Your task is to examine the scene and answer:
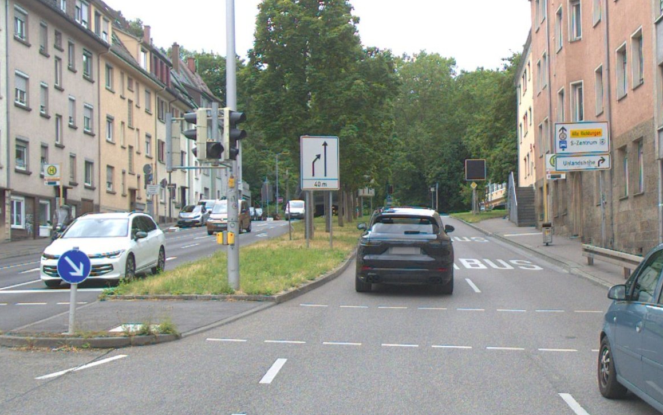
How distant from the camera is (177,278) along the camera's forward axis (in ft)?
59.8

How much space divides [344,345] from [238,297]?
4.98 metres

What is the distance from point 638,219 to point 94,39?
37071mm

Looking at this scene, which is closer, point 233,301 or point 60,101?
point 233,301

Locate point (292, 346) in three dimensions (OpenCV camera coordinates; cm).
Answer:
(-48, 167, 1169)

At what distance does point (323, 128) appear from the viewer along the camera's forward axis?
3217 centimetres

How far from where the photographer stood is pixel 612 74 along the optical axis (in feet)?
97.2

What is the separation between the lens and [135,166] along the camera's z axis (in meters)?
64.2

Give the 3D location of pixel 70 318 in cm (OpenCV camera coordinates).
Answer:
(-383, 156, 1401)

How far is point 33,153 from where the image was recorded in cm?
4676

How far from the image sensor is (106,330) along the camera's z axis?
11.7 meters

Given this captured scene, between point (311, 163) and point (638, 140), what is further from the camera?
point (311, 163)

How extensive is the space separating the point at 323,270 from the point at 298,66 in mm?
13621

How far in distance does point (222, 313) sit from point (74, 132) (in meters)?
40.1

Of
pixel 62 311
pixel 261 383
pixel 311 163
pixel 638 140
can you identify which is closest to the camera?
pixel 261 383

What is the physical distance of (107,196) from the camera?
58.1 meters

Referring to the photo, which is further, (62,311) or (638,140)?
(638,140)

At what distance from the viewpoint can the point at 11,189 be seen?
4391 centimetres

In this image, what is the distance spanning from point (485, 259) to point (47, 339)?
18.5m

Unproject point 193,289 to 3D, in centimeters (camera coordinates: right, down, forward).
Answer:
(-244, 139, 1672)

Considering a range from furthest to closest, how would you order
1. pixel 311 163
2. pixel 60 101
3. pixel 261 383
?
1. pixel 60 101
2. pixel 311 163
3. pixel 261 383

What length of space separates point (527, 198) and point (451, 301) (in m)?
40.0

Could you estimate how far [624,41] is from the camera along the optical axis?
2823cm
